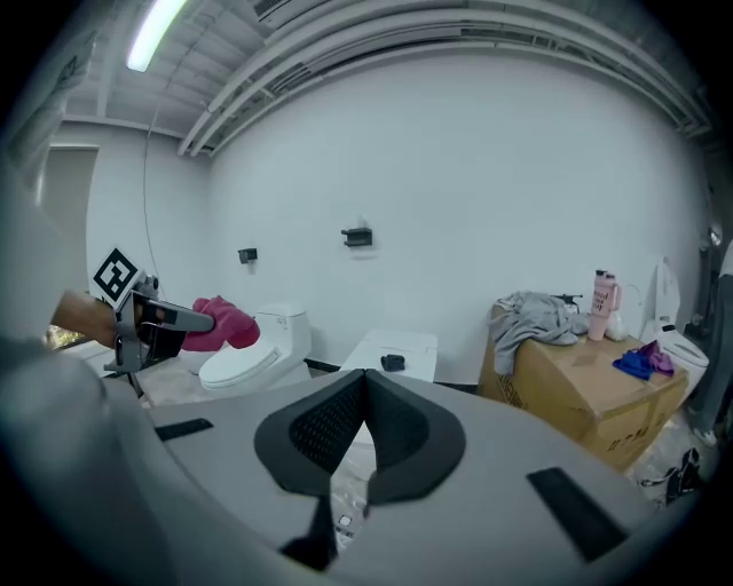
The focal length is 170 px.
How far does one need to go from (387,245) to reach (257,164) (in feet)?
4.813

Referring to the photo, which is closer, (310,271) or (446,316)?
(446,316)

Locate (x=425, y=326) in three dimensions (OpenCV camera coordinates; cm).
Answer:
(35.2, 22.7, 103.0)

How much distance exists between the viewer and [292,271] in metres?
1.290

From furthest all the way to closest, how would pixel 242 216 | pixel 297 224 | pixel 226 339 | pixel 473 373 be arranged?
pixel 242 216 > pixel 297 224 > pixel 473 373 > pixel 226 339

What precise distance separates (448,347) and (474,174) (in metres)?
1.033

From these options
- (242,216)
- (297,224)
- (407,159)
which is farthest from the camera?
(242,216)

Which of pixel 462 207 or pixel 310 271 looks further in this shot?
pixel 310 271

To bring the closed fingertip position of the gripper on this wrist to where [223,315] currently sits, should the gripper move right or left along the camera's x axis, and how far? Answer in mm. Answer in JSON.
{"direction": "left", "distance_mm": 229}

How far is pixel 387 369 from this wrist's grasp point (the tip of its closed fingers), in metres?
0.604

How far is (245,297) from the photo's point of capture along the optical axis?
158.1cm

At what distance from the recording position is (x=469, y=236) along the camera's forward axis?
2.783 feet

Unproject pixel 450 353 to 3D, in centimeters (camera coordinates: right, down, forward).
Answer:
(52.3, 40.2, 100.9)

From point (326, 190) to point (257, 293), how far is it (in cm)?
115.1

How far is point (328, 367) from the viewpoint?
1363 mm

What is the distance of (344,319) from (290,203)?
97.5 centimetres

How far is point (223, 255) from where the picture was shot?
1609 millimetres

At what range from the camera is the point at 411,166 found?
86.5 cm

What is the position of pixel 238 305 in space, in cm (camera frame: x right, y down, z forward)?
(-144.9, 16.6, 166.7)

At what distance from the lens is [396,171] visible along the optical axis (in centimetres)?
89.7

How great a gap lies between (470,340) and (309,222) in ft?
4.338

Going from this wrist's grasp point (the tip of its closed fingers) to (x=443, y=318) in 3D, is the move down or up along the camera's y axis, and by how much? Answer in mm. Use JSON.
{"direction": "down", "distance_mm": 118}

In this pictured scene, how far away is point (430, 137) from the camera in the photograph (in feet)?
2.587

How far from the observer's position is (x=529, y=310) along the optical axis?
0.545 metres

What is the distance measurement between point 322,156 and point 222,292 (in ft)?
6.258

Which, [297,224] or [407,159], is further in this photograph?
[297,224]

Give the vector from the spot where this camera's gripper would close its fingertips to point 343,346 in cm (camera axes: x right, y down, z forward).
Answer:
(-18.7, 37.3, 116.3)
